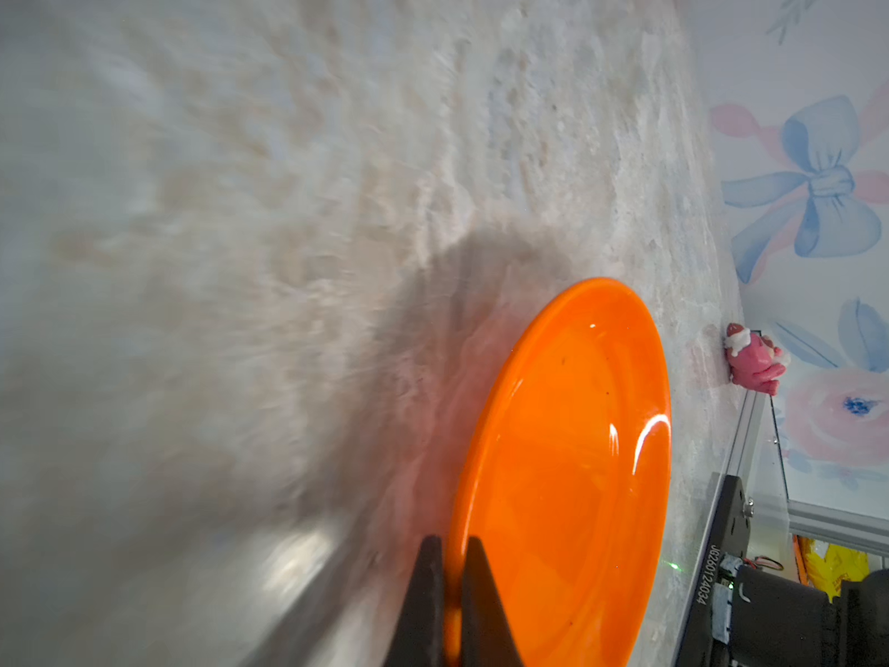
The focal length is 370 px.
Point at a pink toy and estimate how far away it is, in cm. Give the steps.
Location: (757, 359)
Edges: (726, 349), (784, 372)
Size in pixels = √((784 − 726)² + (372 − 349)²) = 62 px
Physical size ≈ 5.5 cm
Depth = focal length × physical size / size in pixels = 370 × 5.5 / 62 = 32.8 cm
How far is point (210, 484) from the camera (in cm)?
8.0
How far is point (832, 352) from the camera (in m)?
0.424
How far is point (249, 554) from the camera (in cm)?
8.5
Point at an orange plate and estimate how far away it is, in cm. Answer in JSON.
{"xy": [564, 480], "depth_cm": 14.7}
